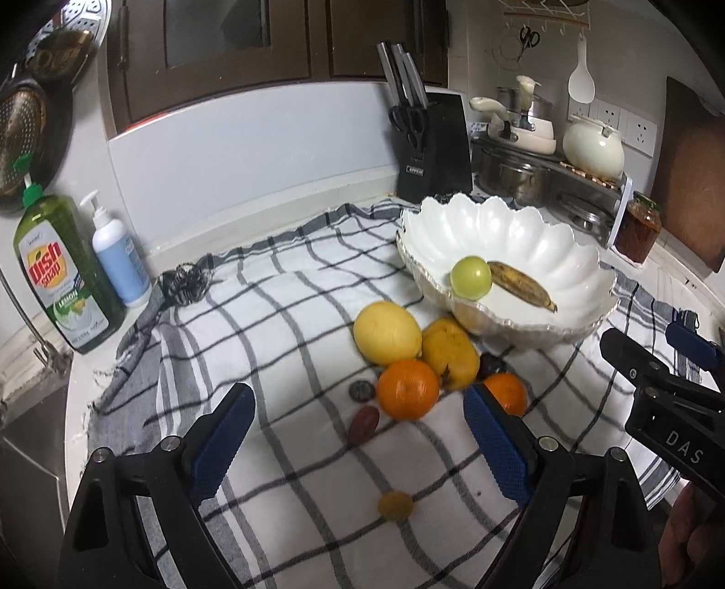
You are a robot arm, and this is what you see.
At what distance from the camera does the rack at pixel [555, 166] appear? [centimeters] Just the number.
45
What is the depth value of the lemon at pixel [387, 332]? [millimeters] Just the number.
225
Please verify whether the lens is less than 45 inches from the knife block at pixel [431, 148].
Yes.
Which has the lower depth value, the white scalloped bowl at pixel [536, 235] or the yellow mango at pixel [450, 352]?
yellow mango
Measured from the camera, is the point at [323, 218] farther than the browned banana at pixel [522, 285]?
Yes.
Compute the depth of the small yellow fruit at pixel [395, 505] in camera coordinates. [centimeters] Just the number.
14
